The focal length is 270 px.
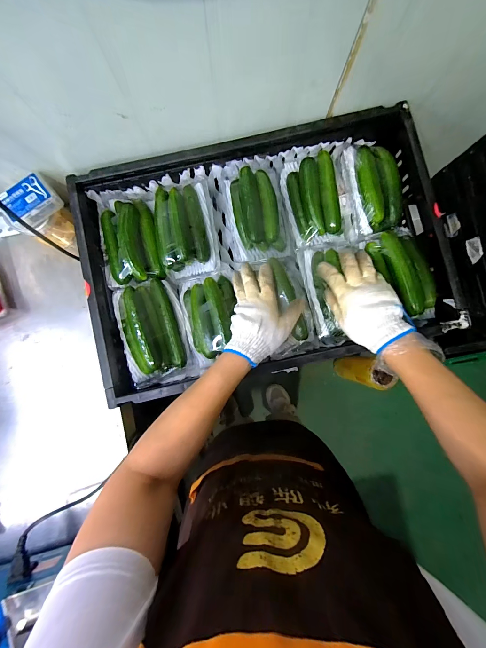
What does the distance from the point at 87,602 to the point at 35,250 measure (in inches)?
22.97

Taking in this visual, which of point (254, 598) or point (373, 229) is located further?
point (373, 229)

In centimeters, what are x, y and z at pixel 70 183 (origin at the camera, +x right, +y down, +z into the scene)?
(-28.5, -23.2, 44.2)

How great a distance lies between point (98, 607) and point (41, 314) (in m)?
0.51

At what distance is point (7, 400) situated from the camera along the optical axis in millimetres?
549

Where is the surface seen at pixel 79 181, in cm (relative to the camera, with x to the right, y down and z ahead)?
(-27.2, -23.7, 44.5)

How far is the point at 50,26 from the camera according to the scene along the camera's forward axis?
27.9cm

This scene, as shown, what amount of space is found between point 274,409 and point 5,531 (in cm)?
96.1

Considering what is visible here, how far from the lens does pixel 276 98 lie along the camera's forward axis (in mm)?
415

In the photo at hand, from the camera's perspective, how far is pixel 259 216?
466 mm

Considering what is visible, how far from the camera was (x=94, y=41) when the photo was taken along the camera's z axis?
11.59 inches

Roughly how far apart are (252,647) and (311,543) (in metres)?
0.10

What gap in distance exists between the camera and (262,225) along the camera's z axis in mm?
466

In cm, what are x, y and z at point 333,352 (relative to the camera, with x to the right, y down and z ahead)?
(14.8, 4.7, 43.9)

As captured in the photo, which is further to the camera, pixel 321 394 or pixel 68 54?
pixel 321 394

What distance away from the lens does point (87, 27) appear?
11.07 inches

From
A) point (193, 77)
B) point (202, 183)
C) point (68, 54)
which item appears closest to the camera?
point (68, 54)

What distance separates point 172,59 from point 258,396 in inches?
47.18

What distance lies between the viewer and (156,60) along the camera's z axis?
13.01 inches

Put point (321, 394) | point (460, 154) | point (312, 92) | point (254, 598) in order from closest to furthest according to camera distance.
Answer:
point (254, 598) < point (312, 92) < point (460, 154) < point (321, 394)

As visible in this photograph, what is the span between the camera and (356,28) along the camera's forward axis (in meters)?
0.33

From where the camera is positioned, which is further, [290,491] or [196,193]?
[196,193]

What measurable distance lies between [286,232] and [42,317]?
51.5cm
